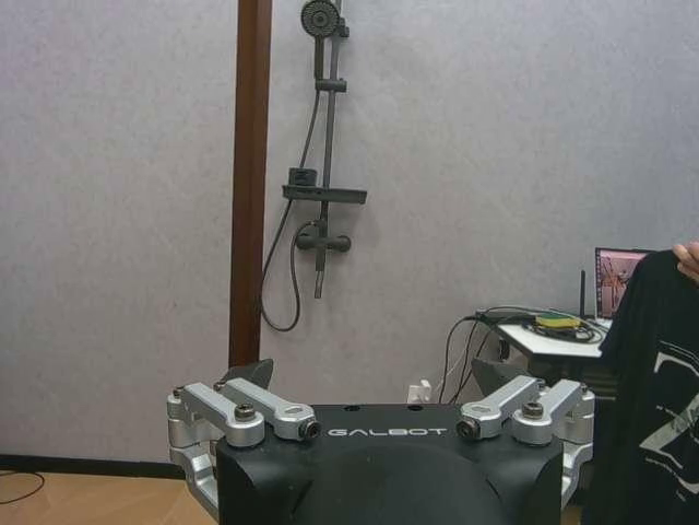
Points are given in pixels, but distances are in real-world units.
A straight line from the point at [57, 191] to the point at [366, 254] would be one hundred twelve centimetres long.
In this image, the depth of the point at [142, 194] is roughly one hundred fifty-two centimetres.
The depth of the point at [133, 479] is one hundred sixty-two centimetres.
